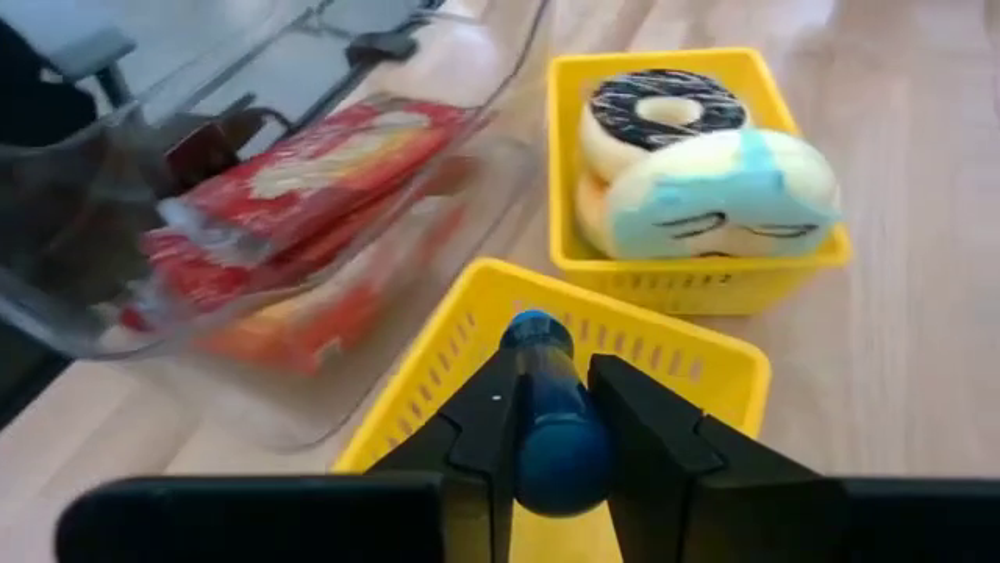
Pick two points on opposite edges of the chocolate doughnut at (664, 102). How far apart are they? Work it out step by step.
True size ≈ 7.4 cm
Edge pixels: (582, 141), (719, 84)
Size in pixels = √((719 − 582)² + (141 − 84)²) = 148 px
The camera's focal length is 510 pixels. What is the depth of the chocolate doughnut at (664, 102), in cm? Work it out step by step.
Depth = focal length × true size / size in pixels = 510 × 7.4 / 148 = 25.5 cm
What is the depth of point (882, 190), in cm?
27.0
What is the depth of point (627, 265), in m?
0.190
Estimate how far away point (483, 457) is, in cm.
6.2
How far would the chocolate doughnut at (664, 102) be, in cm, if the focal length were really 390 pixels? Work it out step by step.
Depth = focal length × true size / size in pixels = 390 × 7.4 / 148 = 19.5 cm
